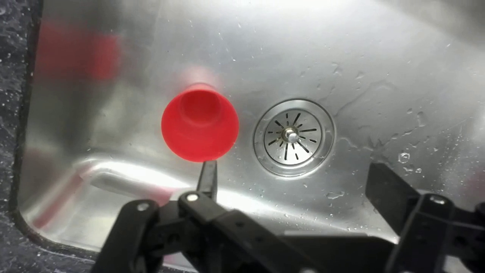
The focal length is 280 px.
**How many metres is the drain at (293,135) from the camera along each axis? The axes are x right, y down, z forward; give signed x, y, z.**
0.070, -0.003, 0.378

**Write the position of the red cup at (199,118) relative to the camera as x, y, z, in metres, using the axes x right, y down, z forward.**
-0.055, -0.025, 0.354

